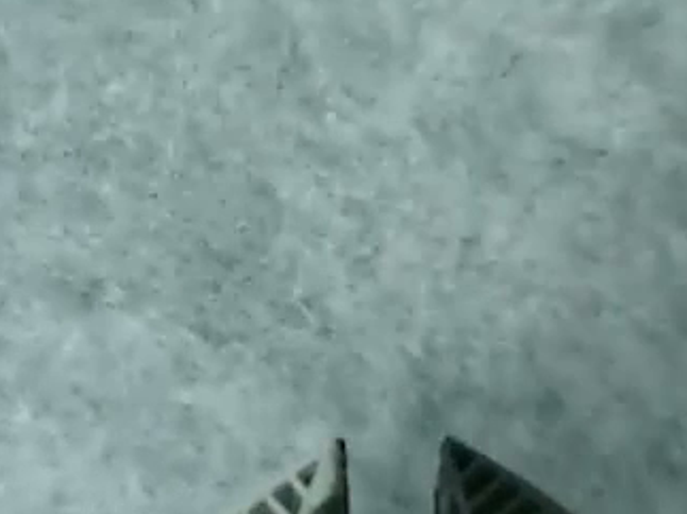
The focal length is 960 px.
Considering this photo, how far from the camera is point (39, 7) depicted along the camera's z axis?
0.143 meters

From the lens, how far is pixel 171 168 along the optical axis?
0.467ft

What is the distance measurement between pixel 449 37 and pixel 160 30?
4.1cm

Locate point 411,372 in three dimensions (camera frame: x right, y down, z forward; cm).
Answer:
(1.0, 1.7, 14.1)

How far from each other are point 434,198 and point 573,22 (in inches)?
1.30

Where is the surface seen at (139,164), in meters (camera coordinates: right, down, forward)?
(-0.029, -0.013, 0.142)

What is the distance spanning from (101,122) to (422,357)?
5.6 cm

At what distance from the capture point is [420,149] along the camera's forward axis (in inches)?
5.60

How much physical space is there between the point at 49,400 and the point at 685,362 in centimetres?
9.3

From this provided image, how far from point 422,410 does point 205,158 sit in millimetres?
48

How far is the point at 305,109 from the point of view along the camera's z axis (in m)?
0.143

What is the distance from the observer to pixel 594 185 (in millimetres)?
142

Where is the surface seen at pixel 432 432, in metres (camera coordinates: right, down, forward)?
(0.013, 0.026, 0.141)

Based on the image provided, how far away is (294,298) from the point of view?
14.1cm

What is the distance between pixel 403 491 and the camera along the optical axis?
140 millimetres

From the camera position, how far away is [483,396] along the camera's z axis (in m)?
0.141

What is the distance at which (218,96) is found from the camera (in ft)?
0.468

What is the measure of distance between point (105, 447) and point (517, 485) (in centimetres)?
6.2
